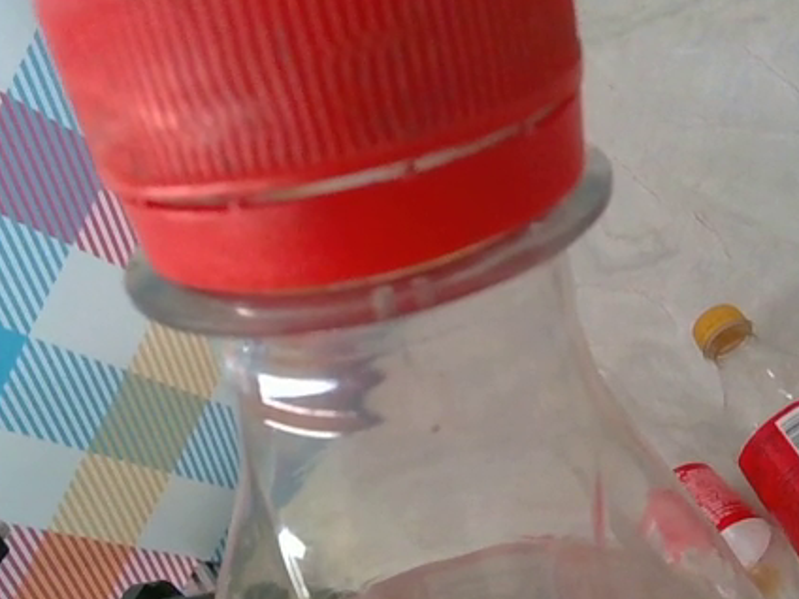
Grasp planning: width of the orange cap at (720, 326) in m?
About 0.031 m.

